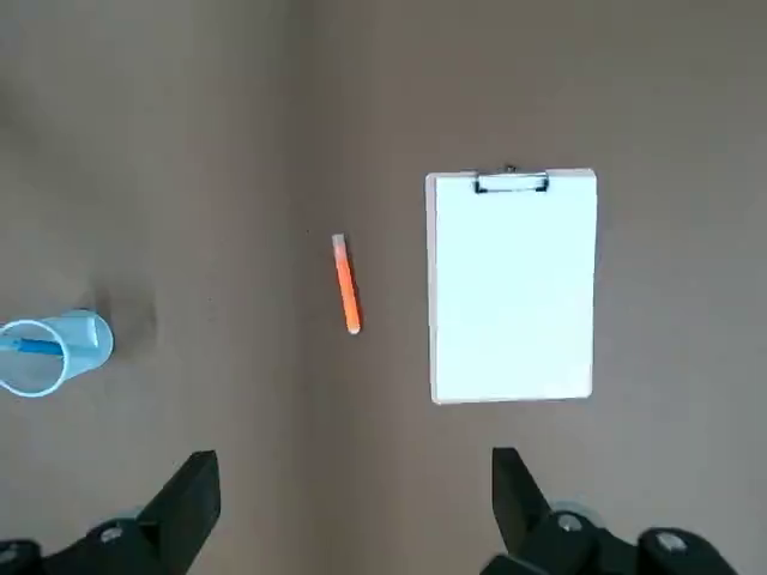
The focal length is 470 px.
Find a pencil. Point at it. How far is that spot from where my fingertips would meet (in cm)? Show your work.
Where the fingertips would meet: at (359, 452), depth ≈ 15.6 cm
Pencil: at (348, 283), depth ≈ 61.0 cm
Ahead = object depth - fingertip depth = 61.0 - 15.6 = 45.4 cm
Right of the fingertips ≈ -4.0 cm
Down from the fingertips ≈ -6.3 cm
Total distance = √(ahead² + right² + down²) = √(45.4² + (-4.0)² + (-6.3)²) = 46.0 cm
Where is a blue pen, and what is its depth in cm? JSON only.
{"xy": [32, 347], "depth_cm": 52.9}
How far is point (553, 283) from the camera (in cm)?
61.1
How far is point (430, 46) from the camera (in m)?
0.581
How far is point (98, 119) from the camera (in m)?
0.585
